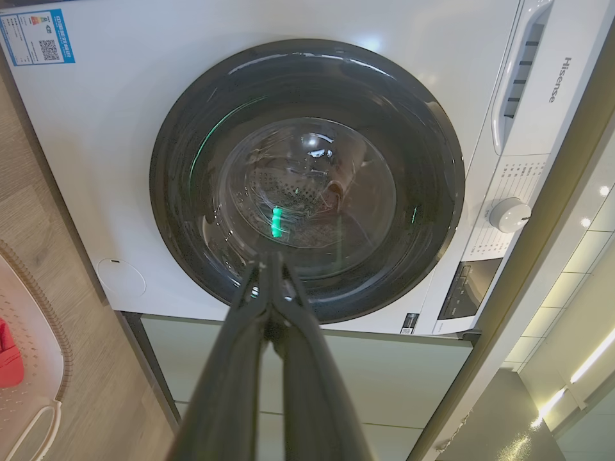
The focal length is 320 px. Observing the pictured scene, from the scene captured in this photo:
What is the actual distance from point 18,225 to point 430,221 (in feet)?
2.213

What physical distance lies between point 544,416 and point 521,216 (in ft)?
3.925

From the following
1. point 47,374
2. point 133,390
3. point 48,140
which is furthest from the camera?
point 133,390

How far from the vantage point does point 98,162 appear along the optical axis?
0.491 meters

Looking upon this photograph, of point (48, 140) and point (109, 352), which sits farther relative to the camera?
point (109, 352)

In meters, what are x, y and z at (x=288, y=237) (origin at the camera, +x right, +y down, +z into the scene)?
(-0.035, 0.013, 0.570)

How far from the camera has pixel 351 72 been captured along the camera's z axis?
0.373 m

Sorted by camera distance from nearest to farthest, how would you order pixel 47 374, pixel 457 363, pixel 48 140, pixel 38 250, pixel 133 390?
pixel 47 374, pixel 48 140, pixel 38 250, pixel 457 363, pixel 133 390

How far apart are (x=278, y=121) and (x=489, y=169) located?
0.308 m

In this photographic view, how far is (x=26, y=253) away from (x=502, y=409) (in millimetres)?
1553

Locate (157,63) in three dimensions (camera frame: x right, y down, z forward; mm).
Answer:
(-204, -229, 401)

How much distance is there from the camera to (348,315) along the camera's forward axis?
1.972 feet

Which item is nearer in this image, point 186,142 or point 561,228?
point 186,142

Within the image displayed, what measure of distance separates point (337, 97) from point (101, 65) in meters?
0.335

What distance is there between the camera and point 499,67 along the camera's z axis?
1.275 ft

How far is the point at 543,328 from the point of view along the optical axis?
119.4 cm

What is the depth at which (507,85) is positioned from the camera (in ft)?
1.312

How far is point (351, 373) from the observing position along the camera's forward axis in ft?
2.638

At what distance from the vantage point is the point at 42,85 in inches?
16.77

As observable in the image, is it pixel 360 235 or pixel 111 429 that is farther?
pixel 111 429

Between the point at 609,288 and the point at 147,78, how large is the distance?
53.33 inches

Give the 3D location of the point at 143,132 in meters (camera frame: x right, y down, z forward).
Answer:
(-0.252, -0.152, 0.455)

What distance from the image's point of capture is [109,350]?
0.758 metres
